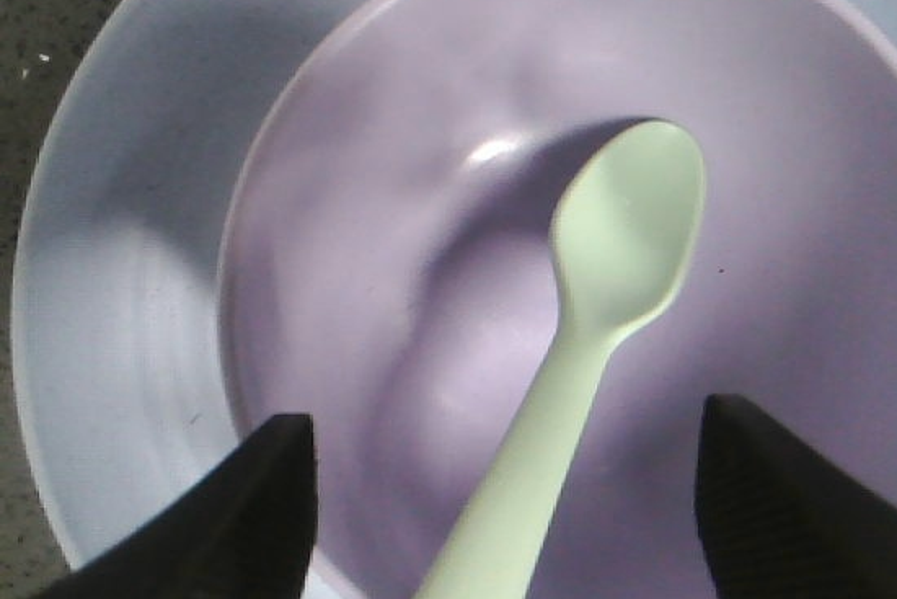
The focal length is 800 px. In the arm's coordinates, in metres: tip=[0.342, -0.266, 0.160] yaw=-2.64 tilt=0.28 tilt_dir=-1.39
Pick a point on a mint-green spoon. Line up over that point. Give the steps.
Mint-green spoon: at (625, 224)
Where the gripper would land: (469, 344)
Error right in the picture ≈ 0.034 m
Error up in the picture ≈ 0.030 m
Picture right, in the arm's axes = (cos(yaw), sin(yaw)) = (cos(-2.64), sin(-2.64)) = (-0.877, -0.481)
Picture up, in the arm's axes = (-sin(yaw), cos(yaw)) = (0.481, -0.877)
Move = error right * picture right + error up * picture up = 0.034 * (-0.877, -0.481) + 0.030 * (0.481, -0.877) = (-0.015, -0.043) m
Target = tip + move = (0.342, -0.266) + (-0.015, -0.043) = (0.327, -0.309) m
Distance to move = sqrt((-0.015)^2 + (-0.043)^2) = 0.046 m
Lined up already (within 0.02 m)? 0.046 >= 0.02, so no
